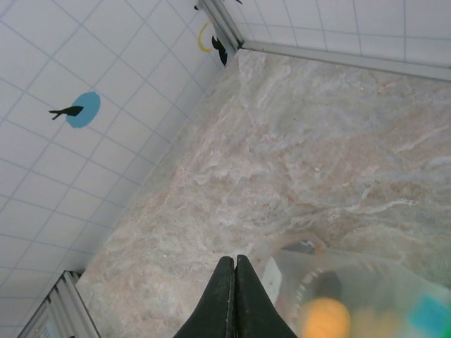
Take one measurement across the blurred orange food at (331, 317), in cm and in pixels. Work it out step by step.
True size ≈ 5.0 cm
Edge pixels: (303, 317), (349, 317)
Apparent size = 349 − 303 = 46 px
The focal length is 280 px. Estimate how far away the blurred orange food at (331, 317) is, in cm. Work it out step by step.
Depth = focal length × true size ÷ apparent size = 280 × 5.0 ÷ 46 = 30.4 cm
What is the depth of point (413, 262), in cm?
34.6
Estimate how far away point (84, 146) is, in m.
0.590
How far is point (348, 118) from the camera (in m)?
0.473
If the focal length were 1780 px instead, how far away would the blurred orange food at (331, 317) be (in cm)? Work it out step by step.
Depth = focal length × true size ÷ apparent size = 1780 × 5.0 ÷ 46 = 193.5 cm
